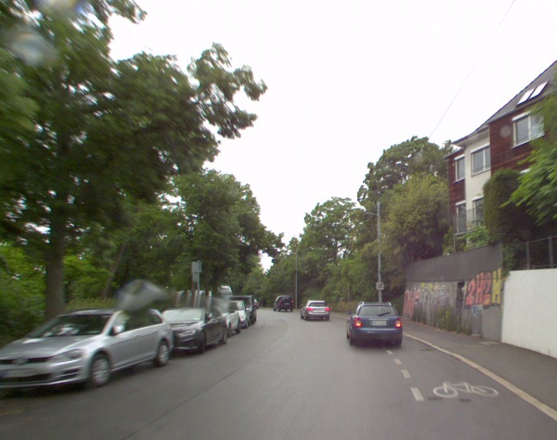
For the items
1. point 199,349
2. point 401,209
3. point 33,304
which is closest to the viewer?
point 199,349

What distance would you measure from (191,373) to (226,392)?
109 inches

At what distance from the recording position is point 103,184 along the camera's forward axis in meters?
13.3

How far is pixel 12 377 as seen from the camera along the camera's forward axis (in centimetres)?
889

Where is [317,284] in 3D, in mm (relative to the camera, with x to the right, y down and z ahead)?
(5676, 8780, 65098)

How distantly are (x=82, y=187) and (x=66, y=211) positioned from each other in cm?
97

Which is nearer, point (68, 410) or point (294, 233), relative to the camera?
point (68, 410)

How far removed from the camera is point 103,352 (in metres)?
9.88

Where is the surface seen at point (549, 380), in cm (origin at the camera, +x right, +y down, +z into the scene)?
(457, 266, 693)

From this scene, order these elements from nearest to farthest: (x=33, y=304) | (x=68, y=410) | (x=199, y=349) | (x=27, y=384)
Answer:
(x=68, y=410), (x=27, y=384), (x=199, y=349), (x=33, y=304)

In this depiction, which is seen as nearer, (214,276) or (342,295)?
(214,276)

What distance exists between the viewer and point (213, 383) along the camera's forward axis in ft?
28.9

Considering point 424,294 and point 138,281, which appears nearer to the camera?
point 424,294

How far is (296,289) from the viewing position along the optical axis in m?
72.4

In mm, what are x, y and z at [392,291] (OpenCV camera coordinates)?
(8715, 5312, 34738)

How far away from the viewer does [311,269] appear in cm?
6295

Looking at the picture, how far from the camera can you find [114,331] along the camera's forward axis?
10323mm

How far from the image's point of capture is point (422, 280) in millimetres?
25813

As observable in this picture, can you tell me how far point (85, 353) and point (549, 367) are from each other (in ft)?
29.1

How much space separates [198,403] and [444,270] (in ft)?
56.2

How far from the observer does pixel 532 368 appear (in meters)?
8.38

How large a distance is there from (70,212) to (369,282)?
1061 inches

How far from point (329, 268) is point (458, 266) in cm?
3675
